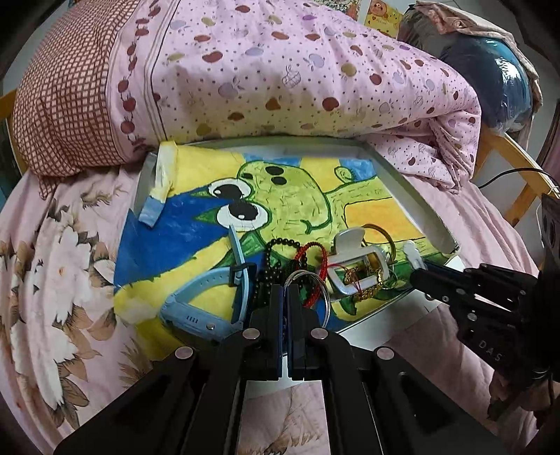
greater camera distance (the plastic strap at pixel (210, 298), the point at (313, 235)): the point at (313, 235)
the point at (350, 154) depth from viewpoint: 33 cm
the point at (251, 215) distance to camera: 23 cm
